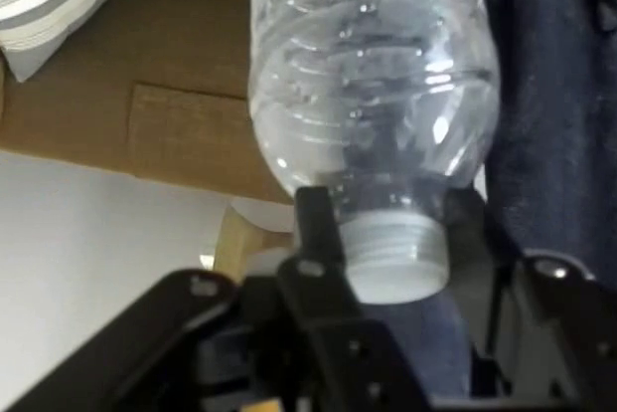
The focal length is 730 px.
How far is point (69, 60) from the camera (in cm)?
126.4
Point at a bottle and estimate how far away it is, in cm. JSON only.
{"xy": [372, 45], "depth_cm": 17.2}
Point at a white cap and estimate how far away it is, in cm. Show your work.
Position in the image: (393, 239)
Endpoints: (390, 210), (400, 303)
Span in pixels = √((400 - 390)² + (303 - 210)²) = 94 px
Actual span ≈ 2.2 cm
Depth = focal length × actual span / span in pixels = 730 × 2.2 / 94 = 17.1 cm
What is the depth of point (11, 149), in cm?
129.3
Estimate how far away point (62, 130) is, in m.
1.248
